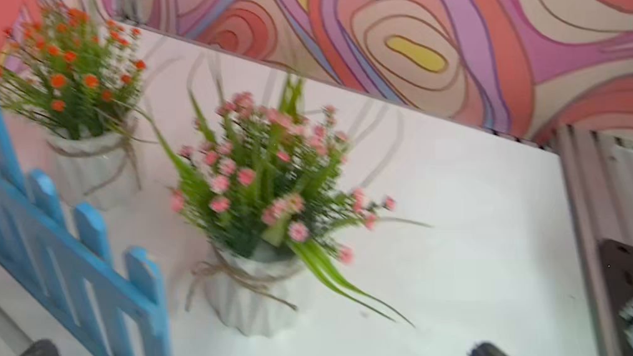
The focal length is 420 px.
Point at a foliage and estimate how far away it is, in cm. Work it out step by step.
Location: (66, 78)
Endpoints: (48, 129), (86, 13)
Apparent size = sqrt((86 - 48)**2 + (129 - 13)**2) = 122 px
True size ~ 10.2 cm
Depth = focal length * true size / apparent size = 420 * 10.2 / 122 = 35.1 cm
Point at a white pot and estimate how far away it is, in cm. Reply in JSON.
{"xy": [258, 315], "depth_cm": 31.8}
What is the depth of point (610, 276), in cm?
39.0
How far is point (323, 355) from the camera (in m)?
0.327
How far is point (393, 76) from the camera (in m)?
0.660
